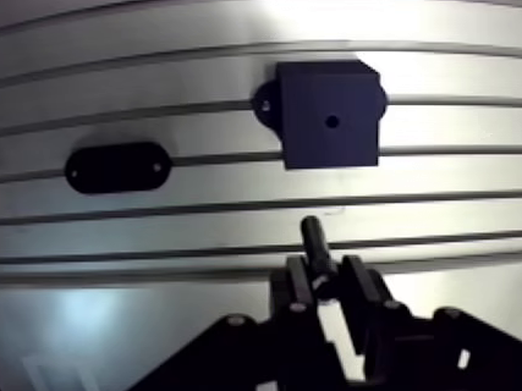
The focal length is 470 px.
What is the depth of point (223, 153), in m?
0.43
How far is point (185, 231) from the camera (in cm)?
46.9
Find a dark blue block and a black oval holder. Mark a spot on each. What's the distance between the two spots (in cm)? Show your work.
Dark blue block: at (328, 114), depth ≈ 33.7 cm
Black oval holder: at (116, 166), depth ≈ 42.0 cm
Gap across the image ≈ 18.1 cm
Depth gap = 42.0 - 33.7 = 8.3 cm
Total distance = sqrt(gap across the image^2 + depth gap^2) = sqrt(18.1^2 + 8.3^2) = 19.9 cm
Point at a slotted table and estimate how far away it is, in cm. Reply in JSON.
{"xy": [482, 190], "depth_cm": 43.6}
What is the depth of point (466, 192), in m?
0.45
